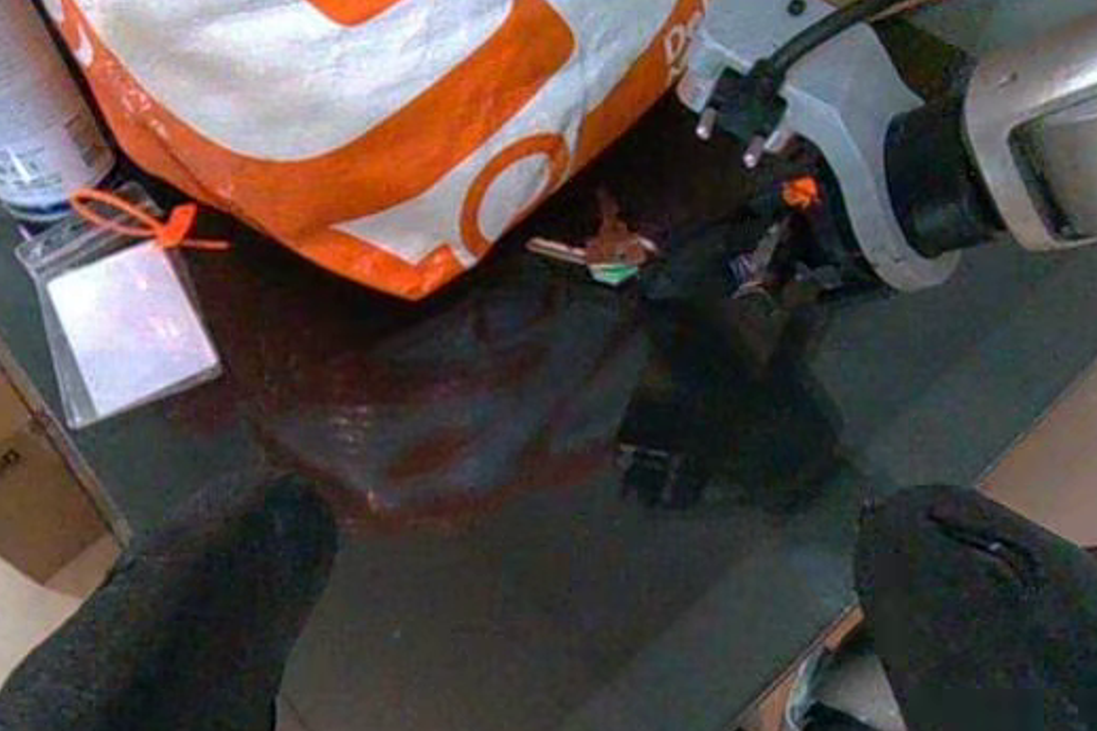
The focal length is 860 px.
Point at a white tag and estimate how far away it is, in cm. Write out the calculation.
Pixel: (132, 325)
Edges: (70, 351), (190, 302)
Span in pixels = √((190 - 70)² + (351 - 302)²) = 130 px
Real span ≈ 5.1 cm
Distance from the camera = focal length · real span / span in pixels = 860 · 5.1 / 130 = 33.7 cm
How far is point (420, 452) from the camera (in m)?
0.331
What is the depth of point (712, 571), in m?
0.308
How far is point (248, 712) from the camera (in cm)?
8.0
